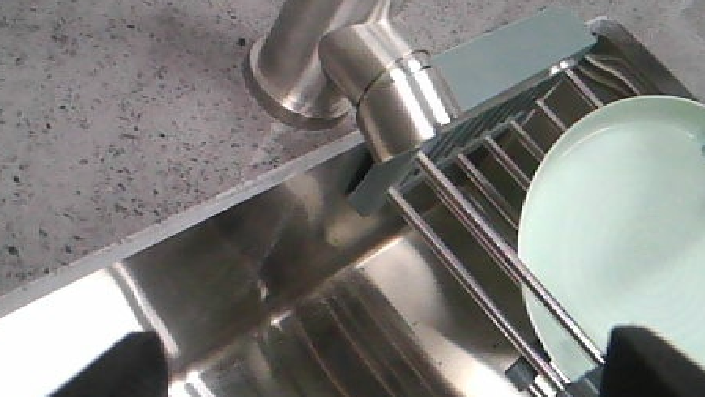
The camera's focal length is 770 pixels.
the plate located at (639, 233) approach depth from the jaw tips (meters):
0.35
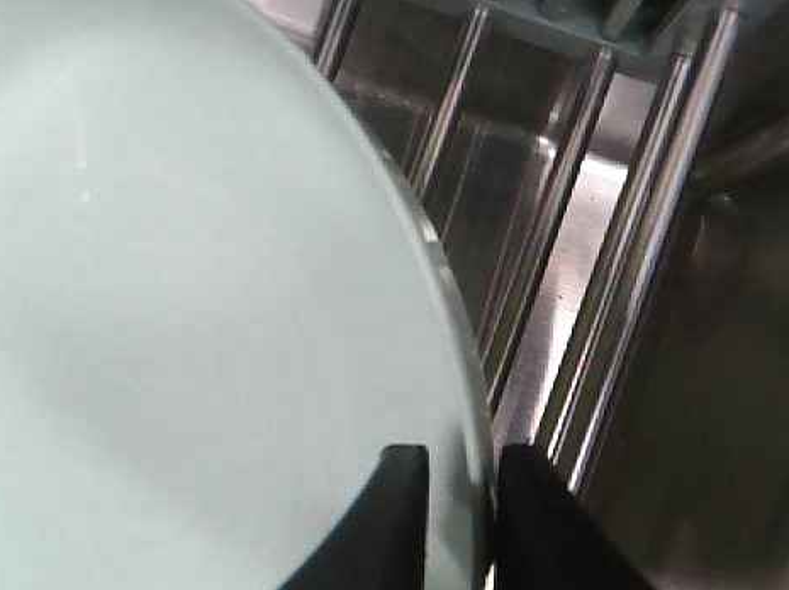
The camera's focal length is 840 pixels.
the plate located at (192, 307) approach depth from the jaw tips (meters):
0.05
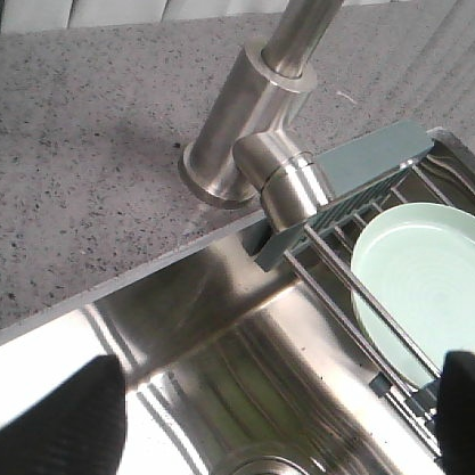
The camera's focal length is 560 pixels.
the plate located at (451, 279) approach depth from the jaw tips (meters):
0.35
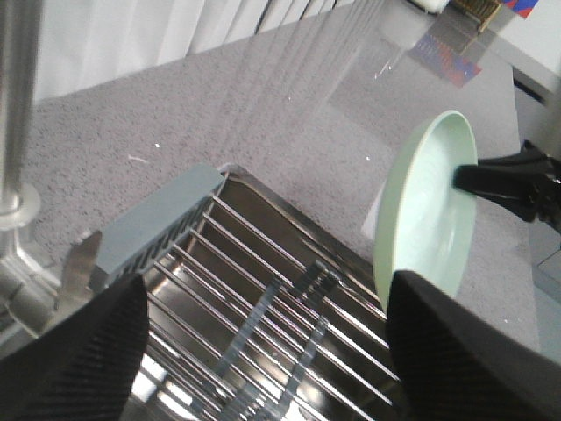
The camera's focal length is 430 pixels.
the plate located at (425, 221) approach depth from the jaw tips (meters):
0.24
